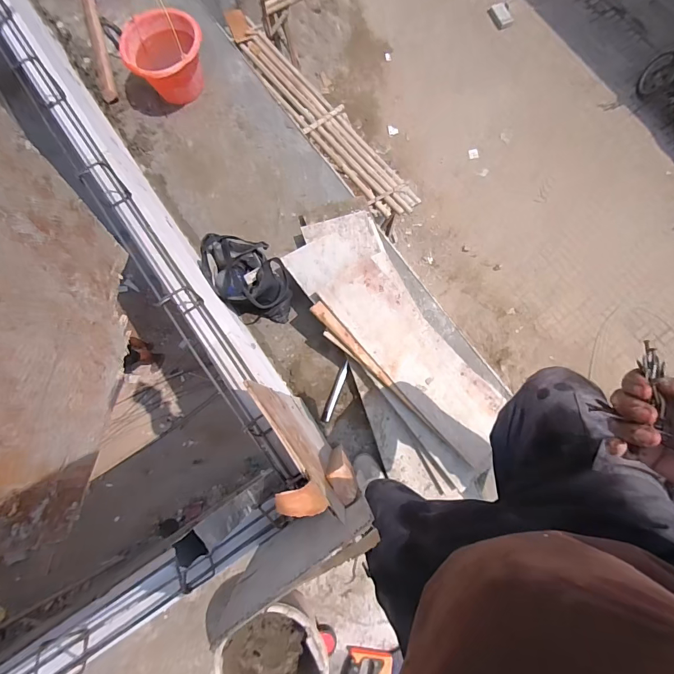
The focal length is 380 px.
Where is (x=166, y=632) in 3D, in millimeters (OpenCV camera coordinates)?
(-496, 861, 1100)

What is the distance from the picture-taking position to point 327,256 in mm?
1234

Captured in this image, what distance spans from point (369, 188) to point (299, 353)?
6.053ft

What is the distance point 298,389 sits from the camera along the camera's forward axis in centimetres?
125.5

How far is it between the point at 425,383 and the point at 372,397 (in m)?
0.171

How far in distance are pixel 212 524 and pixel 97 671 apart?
42.89 inches

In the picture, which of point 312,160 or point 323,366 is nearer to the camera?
point 323,366

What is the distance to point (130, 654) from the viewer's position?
3.529 feet

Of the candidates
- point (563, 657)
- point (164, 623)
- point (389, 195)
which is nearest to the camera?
point (563, 657)

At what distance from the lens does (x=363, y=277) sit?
3.920 feet

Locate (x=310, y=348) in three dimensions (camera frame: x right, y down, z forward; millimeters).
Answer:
(-89, 39, 1283)

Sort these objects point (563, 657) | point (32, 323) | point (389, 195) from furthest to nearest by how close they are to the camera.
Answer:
1. point (389, 195)
2. point (32, 323)
3. point (563, 657)

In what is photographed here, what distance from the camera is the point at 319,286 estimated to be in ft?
3.799

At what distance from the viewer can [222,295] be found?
1.058 m

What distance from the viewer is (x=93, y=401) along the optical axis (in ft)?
1.083

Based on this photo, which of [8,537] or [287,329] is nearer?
[8,537]

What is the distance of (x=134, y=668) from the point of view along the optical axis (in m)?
1.071

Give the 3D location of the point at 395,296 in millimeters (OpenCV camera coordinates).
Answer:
(187, -129, 1216)

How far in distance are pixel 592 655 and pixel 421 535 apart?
34.4cm

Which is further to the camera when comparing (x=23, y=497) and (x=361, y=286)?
(x=361, y=286)

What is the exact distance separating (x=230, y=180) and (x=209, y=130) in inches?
9.11

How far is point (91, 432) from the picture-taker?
331 mm

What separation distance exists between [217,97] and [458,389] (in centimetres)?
139.7
